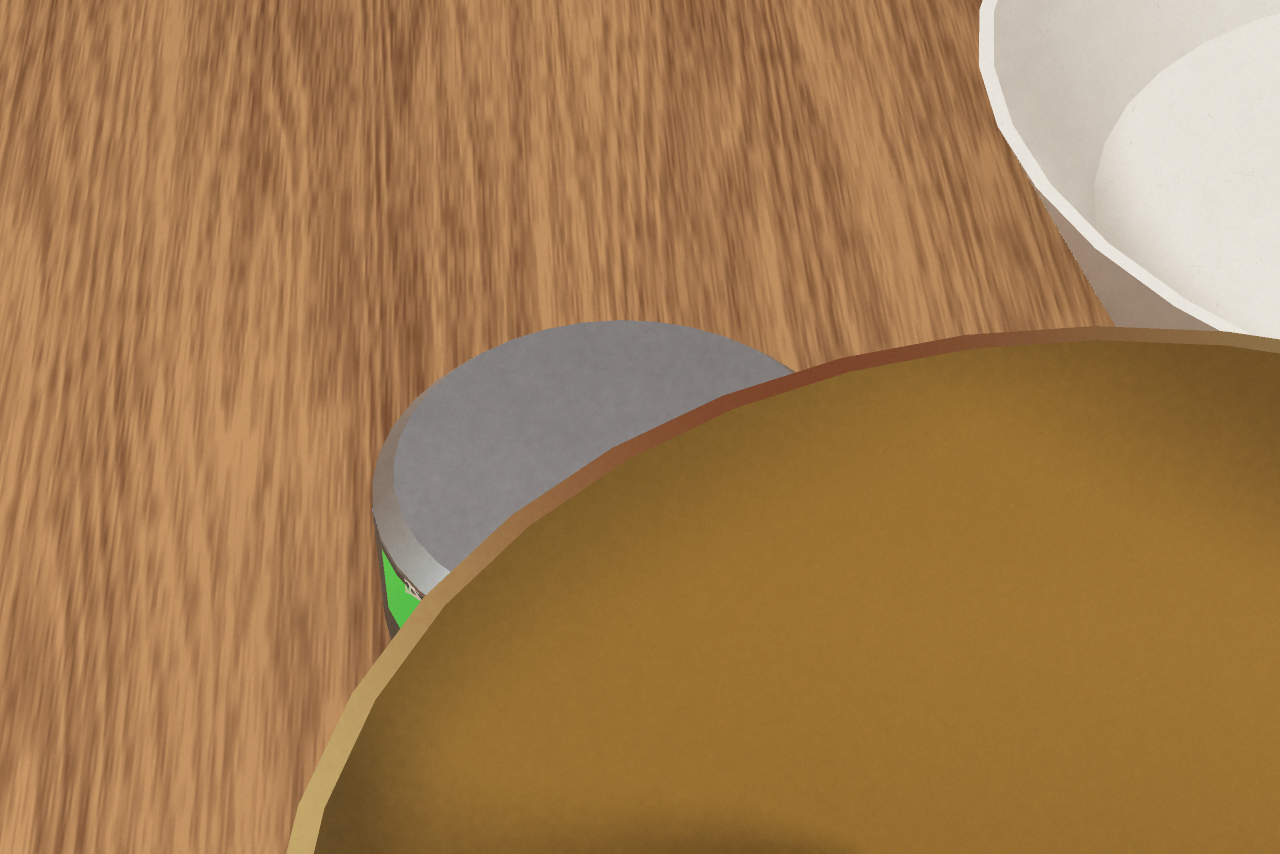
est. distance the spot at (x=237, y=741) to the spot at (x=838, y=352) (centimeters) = 15
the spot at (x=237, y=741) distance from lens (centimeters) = 46
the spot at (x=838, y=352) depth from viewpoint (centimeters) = 53
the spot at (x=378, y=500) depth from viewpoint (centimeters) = 46
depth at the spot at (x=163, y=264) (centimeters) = 56
